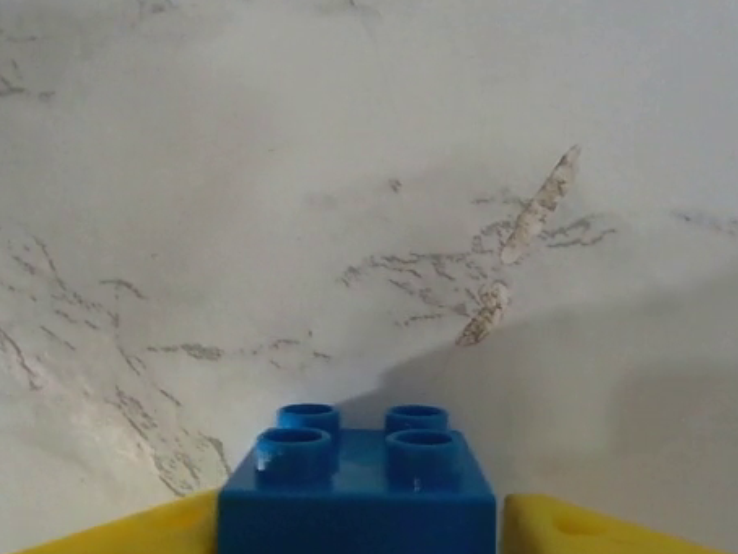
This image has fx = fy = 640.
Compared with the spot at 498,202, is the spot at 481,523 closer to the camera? yes
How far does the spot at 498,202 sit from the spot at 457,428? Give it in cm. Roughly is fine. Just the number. 4
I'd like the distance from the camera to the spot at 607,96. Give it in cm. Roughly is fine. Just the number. 10
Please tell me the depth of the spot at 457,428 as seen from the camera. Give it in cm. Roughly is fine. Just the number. 10
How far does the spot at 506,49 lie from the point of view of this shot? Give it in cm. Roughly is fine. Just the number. 10
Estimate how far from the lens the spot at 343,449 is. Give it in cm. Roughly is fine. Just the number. 9
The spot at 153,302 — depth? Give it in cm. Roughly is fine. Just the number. 10
